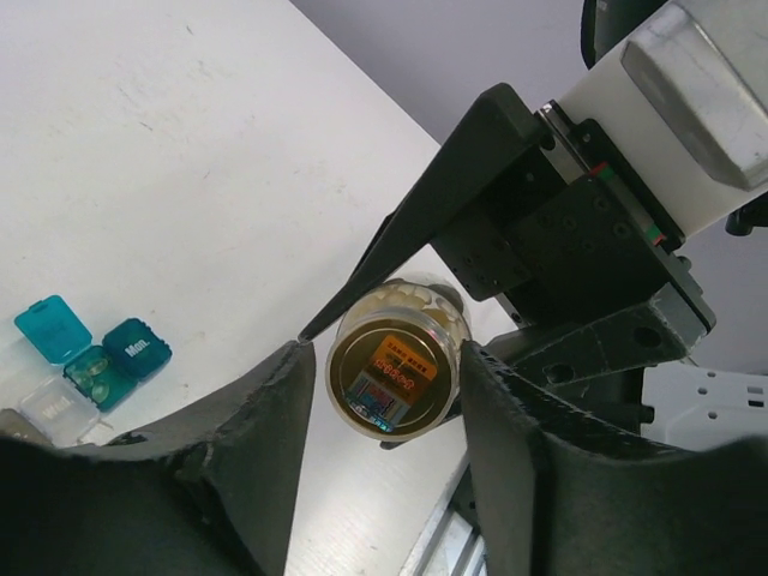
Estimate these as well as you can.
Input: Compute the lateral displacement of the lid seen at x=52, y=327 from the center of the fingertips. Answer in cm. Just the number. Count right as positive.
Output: -20.8
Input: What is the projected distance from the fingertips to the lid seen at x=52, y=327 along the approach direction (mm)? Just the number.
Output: 84
